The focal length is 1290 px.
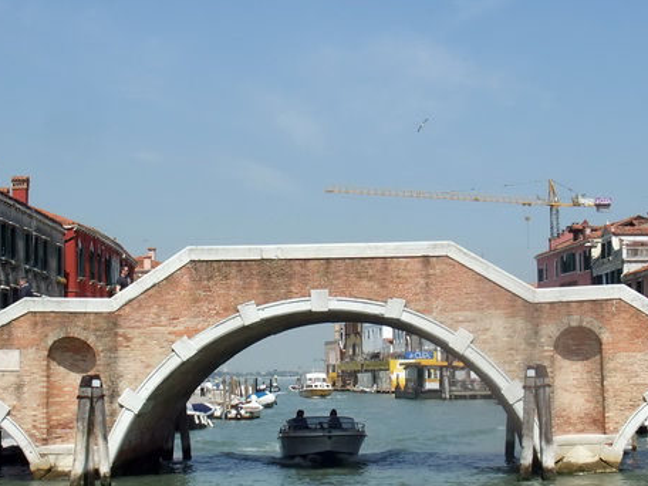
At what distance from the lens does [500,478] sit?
23.4m

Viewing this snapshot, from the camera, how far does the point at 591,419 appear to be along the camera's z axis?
72.6 ft

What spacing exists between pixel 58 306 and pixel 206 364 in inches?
162

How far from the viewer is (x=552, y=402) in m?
22.1

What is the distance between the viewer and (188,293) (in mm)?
22374

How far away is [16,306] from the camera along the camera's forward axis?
2270cm

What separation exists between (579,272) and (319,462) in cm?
3526

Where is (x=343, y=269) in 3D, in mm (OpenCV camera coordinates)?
(336, 459, 22404)

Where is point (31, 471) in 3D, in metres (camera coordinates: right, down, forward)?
(-5.20, 4.07, 23.13)

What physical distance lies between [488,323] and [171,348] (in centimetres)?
549

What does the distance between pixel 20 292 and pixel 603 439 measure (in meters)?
20.9

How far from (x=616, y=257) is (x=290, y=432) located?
101 ft

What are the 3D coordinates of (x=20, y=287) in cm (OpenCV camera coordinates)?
(-882, 131, 3793)

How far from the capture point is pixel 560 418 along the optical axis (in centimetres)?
2212

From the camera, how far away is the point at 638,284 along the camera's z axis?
5399 cm

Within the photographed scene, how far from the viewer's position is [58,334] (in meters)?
22.5

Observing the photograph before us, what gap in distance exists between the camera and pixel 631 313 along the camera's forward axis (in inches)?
863

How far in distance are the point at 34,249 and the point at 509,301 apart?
21773 millimetres
